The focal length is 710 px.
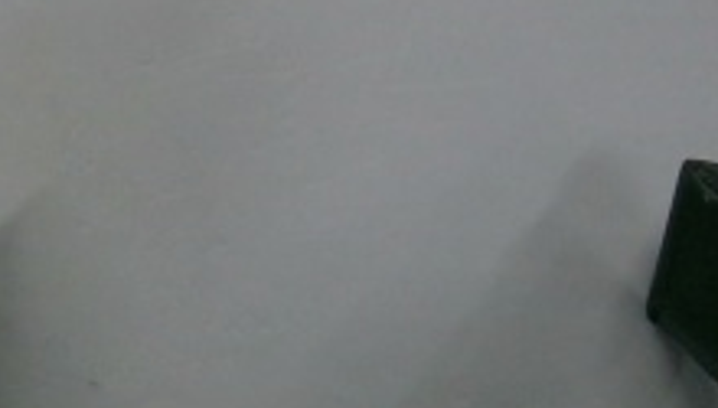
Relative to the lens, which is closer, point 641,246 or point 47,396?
point 47,396

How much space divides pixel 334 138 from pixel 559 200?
36mm

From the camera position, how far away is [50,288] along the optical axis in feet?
0.31

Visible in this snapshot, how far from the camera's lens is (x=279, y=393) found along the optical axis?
0.09 m

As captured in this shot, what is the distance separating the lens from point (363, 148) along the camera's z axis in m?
0.11

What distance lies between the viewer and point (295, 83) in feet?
0.38

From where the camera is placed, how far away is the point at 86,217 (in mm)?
100

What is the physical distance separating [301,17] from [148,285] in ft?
0.17

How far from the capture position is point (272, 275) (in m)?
0.10

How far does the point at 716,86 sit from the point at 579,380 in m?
0.06

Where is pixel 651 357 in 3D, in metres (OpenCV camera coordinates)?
(0.040, 0.021, 0.104)

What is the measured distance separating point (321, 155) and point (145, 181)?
2.7 centimetres

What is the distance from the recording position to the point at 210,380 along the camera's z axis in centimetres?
9.3

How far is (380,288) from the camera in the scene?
0.335 feet

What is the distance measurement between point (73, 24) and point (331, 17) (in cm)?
4.3

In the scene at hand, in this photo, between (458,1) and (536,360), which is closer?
(536,360)

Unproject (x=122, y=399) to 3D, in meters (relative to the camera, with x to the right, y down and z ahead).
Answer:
(-0.031, 0.026, 0.090)

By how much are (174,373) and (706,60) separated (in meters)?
0.10

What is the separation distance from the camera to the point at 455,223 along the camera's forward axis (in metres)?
0.11

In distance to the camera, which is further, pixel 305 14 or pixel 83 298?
pixel 305 14

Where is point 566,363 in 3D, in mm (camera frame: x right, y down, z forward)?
(28, 22, 102)
